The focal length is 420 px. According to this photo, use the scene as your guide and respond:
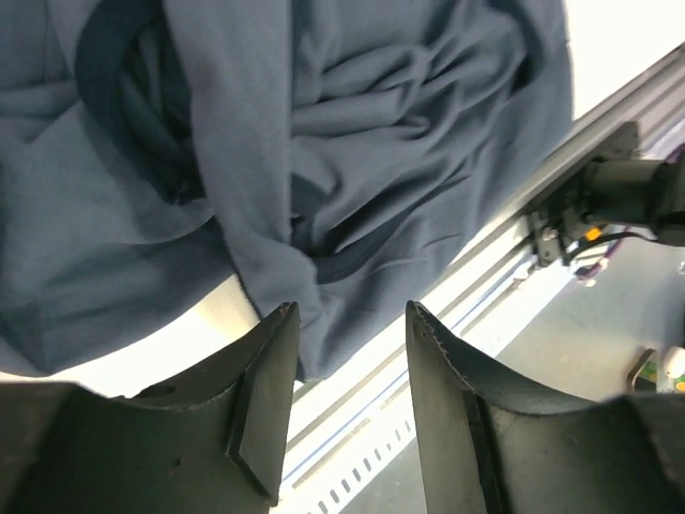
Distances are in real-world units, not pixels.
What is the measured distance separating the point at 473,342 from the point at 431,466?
286 mm

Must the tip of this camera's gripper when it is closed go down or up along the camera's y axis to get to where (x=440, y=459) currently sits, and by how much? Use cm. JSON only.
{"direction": "down", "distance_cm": 2.4}

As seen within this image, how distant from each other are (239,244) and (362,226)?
0.109 metres

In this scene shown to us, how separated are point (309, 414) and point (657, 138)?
0.522 meters

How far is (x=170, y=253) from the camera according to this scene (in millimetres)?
199

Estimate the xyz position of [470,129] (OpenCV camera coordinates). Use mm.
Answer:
(72, -76, 246)

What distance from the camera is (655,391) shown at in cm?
63.3

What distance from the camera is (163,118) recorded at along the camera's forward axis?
0.153 metres

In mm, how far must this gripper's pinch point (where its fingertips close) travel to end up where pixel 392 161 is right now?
80

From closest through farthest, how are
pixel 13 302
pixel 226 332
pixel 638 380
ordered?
pixel 13 302 < pixel 226 332 < pixel 638 380

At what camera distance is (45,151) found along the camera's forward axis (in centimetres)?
14.1

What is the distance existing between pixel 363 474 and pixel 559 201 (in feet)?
0.972

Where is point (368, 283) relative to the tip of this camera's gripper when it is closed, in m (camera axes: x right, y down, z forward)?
(0.011, -0.004, 0.100)

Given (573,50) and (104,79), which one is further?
(573,50)

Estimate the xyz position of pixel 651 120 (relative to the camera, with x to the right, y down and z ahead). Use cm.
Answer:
(35.6, -16.1, 48.4)

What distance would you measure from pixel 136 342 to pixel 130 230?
0.054 m

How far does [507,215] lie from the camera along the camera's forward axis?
36.4 cm

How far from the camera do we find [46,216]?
15.1 cm

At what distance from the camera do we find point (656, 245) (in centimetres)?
56.7

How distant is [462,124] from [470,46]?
4.2 centimetres

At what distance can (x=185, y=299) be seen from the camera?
0.654 feet

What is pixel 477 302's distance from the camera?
36.2cm

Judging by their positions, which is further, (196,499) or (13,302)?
(13,302)

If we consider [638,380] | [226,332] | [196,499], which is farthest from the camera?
[638,380]

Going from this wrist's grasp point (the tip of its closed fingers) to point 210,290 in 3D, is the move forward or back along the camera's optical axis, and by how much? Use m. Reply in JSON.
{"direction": "forward", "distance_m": 0.053}

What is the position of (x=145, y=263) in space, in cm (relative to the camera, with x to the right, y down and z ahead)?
(-9.5, 0.3, 19.5)

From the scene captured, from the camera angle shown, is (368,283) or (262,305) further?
(368,283)
